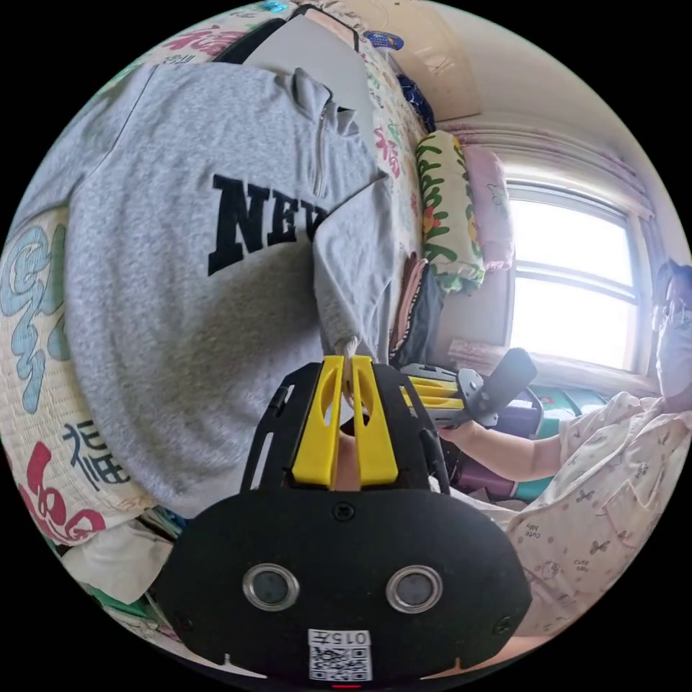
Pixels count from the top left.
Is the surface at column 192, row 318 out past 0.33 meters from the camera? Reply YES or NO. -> NO
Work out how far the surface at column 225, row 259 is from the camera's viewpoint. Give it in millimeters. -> It's about 225 millimeters away.
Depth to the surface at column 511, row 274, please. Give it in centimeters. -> 146.6 centimeters.
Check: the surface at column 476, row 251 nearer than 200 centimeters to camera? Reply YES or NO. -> YES
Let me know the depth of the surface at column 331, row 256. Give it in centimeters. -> Around 38.1 centimeters.
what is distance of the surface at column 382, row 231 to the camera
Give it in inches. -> The surface at column 382, row 231 sits about 22.4 inches away.
